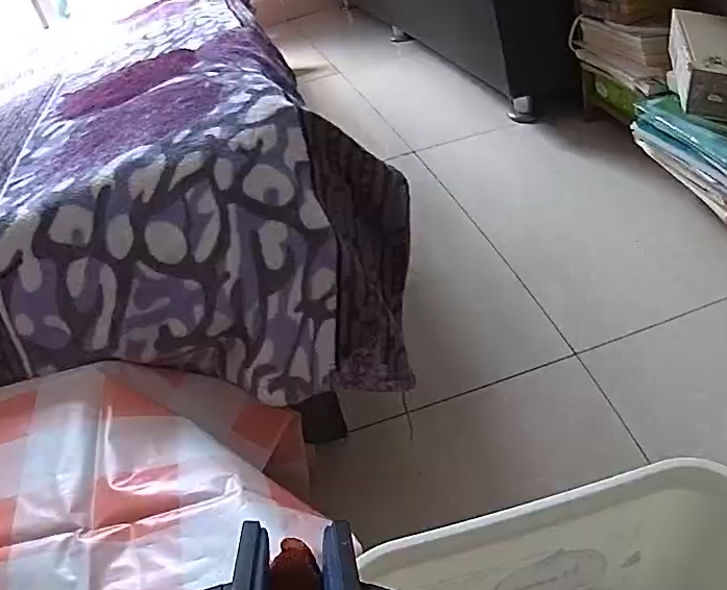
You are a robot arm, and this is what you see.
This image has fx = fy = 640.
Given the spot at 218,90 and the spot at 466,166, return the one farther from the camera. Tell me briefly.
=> The spot at 466,166 is further away.
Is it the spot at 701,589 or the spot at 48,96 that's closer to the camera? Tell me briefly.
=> The spot at 701,589 is nearer the lens.
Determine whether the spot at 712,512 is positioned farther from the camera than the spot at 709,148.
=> No
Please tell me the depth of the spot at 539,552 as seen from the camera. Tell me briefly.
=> Roughly 30.0cm from the viewpoint.
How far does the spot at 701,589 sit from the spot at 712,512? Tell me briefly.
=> I'd say 6.1cm.
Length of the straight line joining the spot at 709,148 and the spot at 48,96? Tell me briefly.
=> The distance is about 89.1cm.
